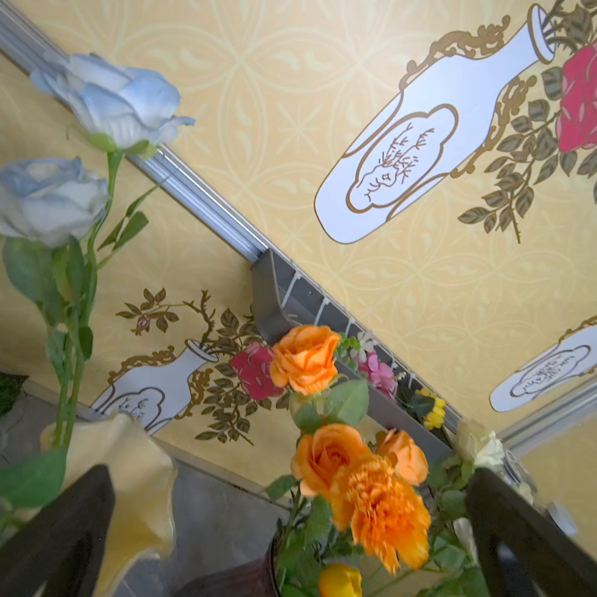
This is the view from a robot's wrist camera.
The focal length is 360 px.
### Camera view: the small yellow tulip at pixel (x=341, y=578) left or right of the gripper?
right

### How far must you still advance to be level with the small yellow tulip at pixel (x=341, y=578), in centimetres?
12

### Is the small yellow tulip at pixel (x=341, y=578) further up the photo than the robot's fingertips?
no

